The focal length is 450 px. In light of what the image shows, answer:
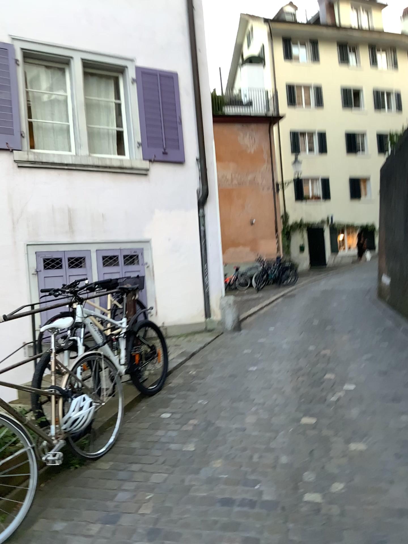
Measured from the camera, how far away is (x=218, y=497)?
2.43m

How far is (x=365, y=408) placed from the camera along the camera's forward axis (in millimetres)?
3521

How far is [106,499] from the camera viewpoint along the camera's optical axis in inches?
96.6

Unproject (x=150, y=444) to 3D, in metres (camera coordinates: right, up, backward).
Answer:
(-0.36, -1.22, -3.12)

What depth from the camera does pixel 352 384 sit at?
405 cm

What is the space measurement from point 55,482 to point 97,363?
2.68 feet

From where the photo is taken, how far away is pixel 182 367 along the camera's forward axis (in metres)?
4.91

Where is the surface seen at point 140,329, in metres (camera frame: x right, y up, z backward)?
(-0.58, -0.58, -4.16)

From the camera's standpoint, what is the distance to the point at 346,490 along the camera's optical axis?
2.42 meters

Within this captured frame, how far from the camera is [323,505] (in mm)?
2293

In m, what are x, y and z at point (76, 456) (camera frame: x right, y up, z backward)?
(-0.80, -1.21, -2.87)

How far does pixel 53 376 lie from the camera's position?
2971 mm

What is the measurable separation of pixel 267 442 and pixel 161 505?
0.95 meters

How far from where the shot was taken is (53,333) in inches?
116
